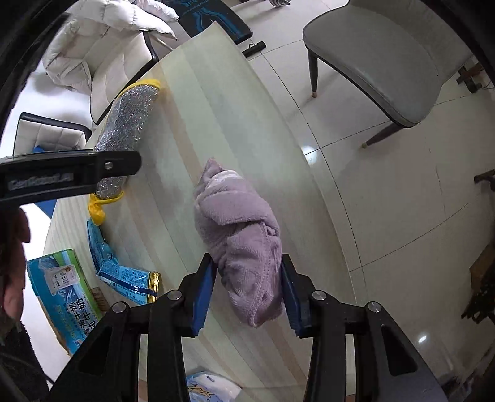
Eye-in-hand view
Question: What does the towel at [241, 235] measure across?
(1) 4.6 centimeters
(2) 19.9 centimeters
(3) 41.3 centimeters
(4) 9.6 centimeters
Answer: 1

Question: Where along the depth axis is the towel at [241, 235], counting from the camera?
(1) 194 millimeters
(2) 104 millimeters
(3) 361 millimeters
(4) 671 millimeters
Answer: 2

